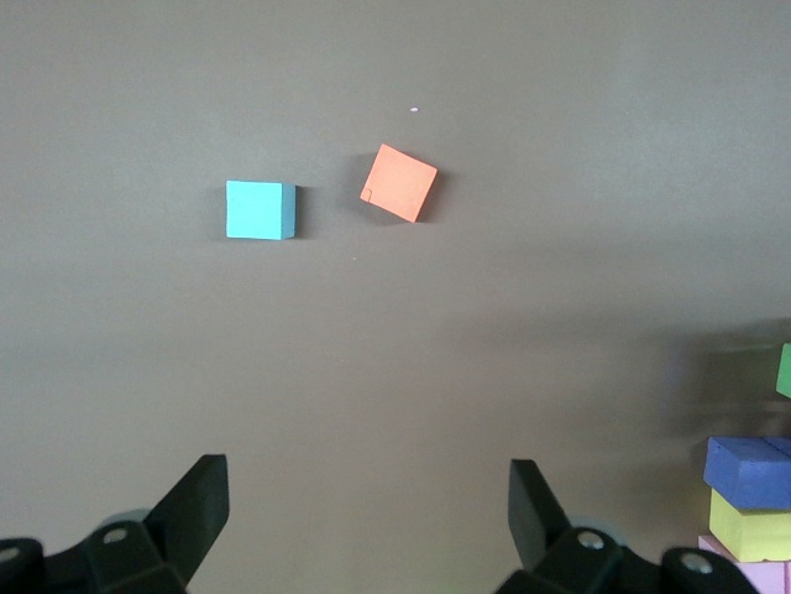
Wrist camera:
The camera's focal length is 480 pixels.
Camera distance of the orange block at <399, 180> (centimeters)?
49.3 centimeters.
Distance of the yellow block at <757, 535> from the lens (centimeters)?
55.8 centimeters.
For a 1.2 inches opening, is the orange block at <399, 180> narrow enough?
No.
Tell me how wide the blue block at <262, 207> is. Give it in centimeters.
7.1 centimeters.
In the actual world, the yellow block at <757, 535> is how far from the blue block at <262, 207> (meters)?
0.677 meters.
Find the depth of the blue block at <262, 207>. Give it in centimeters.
50.1 centimeters.
